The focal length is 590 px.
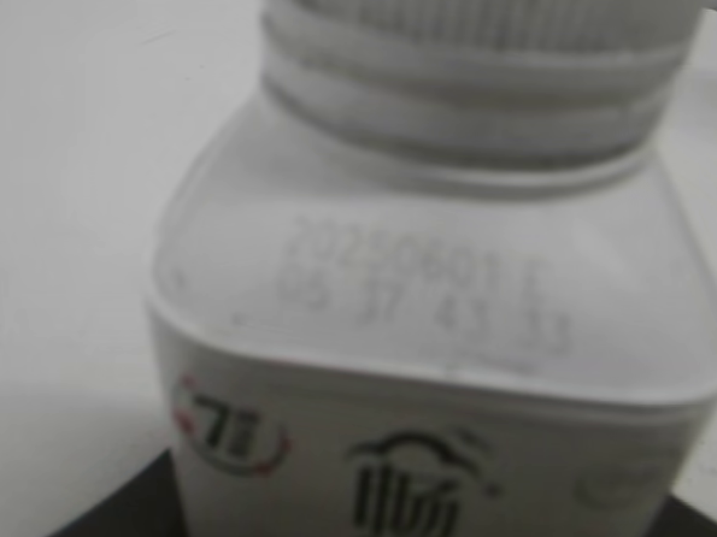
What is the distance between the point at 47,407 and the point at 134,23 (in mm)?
297

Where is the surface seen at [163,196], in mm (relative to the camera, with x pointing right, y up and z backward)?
(-70, 26, -215)

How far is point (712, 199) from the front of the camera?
26.3cm

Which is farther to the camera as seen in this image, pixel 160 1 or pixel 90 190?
pixel 160 1

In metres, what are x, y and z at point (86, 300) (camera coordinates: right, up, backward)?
(-0.075, -0.009, -0.166)

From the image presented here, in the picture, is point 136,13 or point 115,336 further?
point 136,13

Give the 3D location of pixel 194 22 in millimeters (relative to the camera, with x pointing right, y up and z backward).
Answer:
(-103, 156, -373)

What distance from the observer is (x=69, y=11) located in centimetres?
36.5

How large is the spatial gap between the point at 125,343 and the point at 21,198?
8.9cm

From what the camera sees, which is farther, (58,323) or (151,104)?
(151,104)

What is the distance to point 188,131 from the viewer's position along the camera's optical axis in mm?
258

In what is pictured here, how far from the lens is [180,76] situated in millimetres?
306

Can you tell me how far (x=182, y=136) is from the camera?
254mm

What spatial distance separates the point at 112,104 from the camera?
0.27m

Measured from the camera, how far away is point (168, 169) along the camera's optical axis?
23.1cm

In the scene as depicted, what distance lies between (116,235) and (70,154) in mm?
61

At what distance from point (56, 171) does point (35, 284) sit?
68 millimetres

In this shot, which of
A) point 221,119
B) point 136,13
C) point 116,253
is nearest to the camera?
point 116,253

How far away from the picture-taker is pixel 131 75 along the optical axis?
0.30 meters

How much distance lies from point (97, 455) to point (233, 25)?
1.045 ft

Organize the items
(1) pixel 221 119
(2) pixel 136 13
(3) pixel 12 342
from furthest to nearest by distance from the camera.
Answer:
(2) pixel 136 13 → (1) pixel 221 119 → (3) pixel 12 342

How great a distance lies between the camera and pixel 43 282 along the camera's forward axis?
0.17 metres
